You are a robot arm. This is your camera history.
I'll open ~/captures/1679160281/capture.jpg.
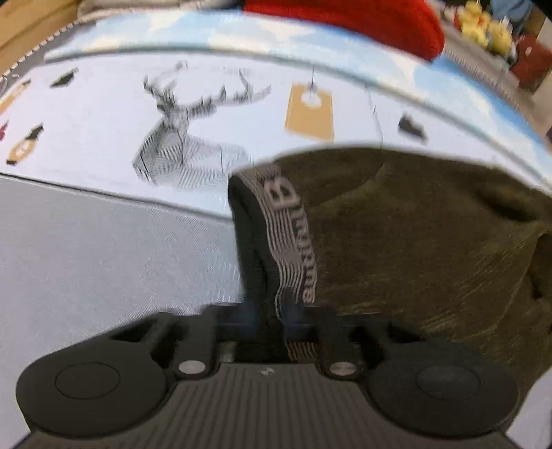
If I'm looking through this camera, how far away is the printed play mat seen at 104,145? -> 23.3 centimeters, roughly.
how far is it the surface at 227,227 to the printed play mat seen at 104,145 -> Roughly 17.9 centimeters in a straight line.
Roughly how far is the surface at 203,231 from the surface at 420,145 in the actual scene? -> 32.1 centimeters or so.
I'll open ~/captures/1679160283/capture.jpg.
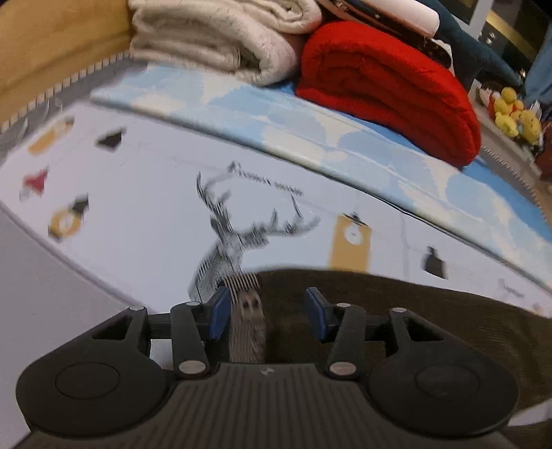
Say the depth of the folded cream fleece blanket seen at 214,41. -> Its depth is about 54.4 centimeters.
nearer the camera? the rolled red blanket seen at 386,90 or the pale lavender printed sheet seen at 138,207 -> The pale lavender printed sheet is nearer the lens.
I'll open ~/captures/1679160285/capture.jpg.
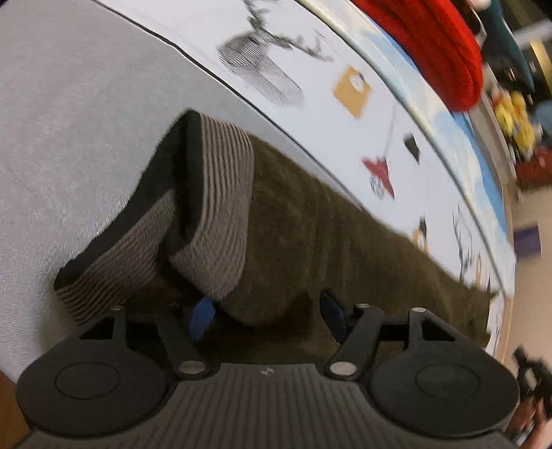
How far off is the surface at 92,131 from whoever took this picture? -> Its depth is about 16.3 centimeters.
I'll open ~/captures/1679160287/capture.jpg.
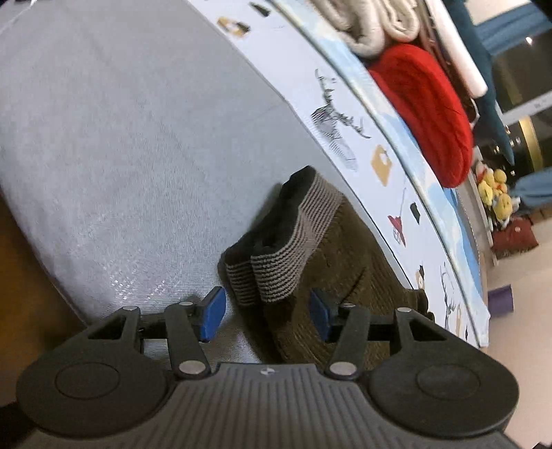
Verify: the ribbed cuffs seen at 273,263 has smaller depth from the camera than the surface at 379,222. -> yes
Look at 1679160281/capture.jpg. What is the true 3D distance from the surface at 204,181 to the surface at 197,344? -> Looks like 17.9 centimeters.
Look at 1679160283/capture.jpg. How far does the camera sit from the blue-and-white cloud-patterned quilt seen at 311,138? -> 51.5 centimeters, roughly.
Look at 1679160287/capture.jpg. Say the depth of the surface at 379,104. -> Looks like 69.1 centimeters.
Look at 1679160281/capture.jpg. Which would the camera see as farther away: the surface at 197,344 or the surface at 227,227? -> The surface at 227,227.
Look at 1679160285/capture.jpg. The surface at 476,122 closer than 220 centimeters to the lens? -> yes
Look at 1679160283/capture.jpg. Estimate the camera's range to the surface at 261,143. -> It's 46.0 centimeters away.
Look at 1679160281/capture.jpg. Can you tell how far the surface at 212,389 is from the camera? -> I'd say 5.2 centimeters.
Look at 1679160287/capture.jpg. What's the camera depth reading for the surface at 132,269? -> Looks like 16.6 centimeters.
